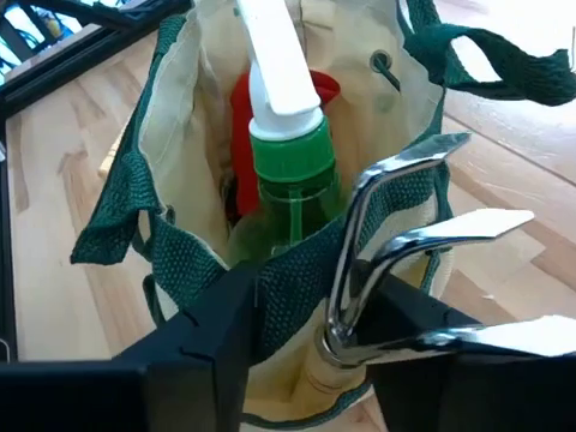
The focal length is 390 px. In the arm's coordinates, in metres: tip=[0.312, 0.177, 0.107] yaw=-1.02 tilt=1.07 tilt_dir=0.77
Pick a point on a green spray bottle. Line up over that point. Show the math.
Green spray bottle: pixel (293, 169)
Where the gripper would land: (381, 385)
Gap right in the picture ≈ 0.002 m
Gap up in the picture ≈ 0.026 m
Picture right, in the arm's axes = (cos(yaw), sin(yaw)) = (cos(-1.02), sin(-1.02)) = (0.523, -0.852)
Picture up, in the arm's axes = (-sin(yaw), cos(yaw)) = (0.852, 0.523)
Move = gap right · picture right + gap up · picture up = 0.002 · (0.523, -0.852) + 0.026 · (0.852, 0.523) = (0.023, 0.012) m
New position = tip + move = (0.312, 0.177) + (0.023, 0.012) = (0.335, 0.189) m
Length of the move = √(0.023² + 0.012²) = 0.026 m
Already lined up (within 0.02 m)? 0.026 ≥ 0.02, so no
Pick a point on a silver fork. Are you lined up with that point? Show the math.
Silver fork: pixel (455, 228)
Where the gripper would land: (381, 385)
Gap right in the picture ≈ 0.036 m
Gap up in the picture ≈ -0.009 m, ignoring height (the point only appears above the landing spot because of the viewpoint)
Picture right, in the arm's axes = (cos(yaw), sin(yaw)) = (cos(-1.02), sin(-1.02)) = (0.523, -0.852)
Picture up, in the arm's axes = (-sin(yaw), cos(yaw)) = (0.852, 0.523)
Move = gap right · picture right + gap up · picture up = 0.036 · (0.523, -0.852) + (-0.009) · (0.852, 0.523) = (0.011, -0.035) m
New position = tip + move = (0.312, 0.177) + (0.011, -0.035) = (0.323, 0.142) m
Length of the move = √(0.011² + (-0.035)²) = 0.037 m
Lined up (within 0.02 m)? 0.037 ≥ 0.02, so no
